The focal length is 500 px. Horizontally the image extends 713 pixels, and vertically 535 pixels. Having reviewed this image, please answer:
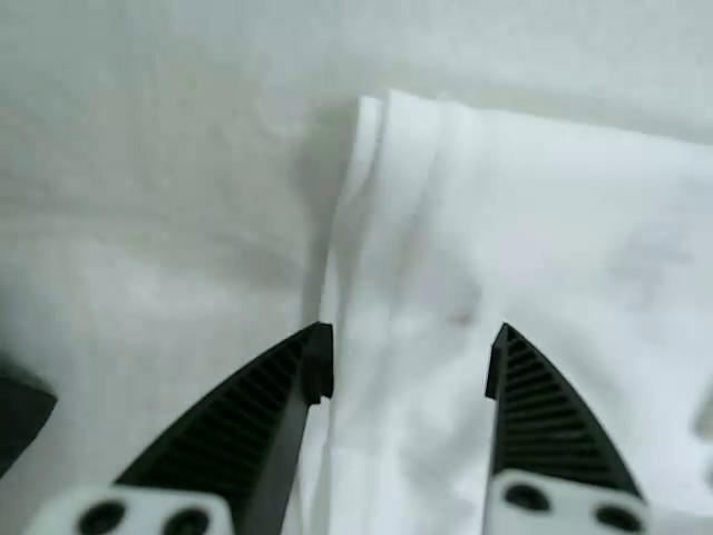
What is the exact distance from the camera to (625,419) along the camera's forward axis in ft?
0.482

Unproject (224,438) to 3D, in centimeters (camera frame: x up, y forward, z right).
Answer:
(-3.1, 9.0, -2.4)

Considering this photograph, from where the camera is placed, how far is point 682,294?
5.23 inches

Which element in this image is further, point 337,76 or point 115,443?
point 115,443

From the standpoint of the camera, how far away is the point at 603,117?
0.114 meters

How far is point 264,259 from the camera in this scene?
0.127 m

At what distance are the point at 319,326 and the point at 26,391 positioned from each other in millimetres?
83

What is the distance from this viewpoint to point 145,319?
0.133 meters

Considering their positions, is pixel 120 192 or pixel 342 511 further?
pixel 342 511

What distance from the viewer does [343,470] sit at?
153 mm

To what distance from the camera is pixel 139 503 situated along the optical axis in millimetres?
71

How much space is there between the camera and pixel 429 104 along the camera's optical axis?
0.112 metres

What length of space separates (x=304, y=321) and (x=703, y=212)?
103mm

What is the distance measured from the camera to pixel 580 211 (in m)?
0.123

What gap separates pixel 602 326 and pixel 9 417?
16.0 centimetres

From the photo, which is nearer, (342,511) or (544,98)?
(544,98)

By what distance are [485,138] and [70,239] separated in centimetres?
10.3

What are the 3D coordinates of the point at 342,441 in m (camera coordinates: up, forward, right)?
(-0.052, 0.149, -0.004)

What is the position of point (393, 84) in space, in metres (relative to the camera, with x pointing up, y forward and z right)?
(0.040, 0.111, 0.008)

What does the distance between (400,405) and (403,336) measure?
2.2cm

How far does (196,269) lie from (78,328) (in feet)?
0.122
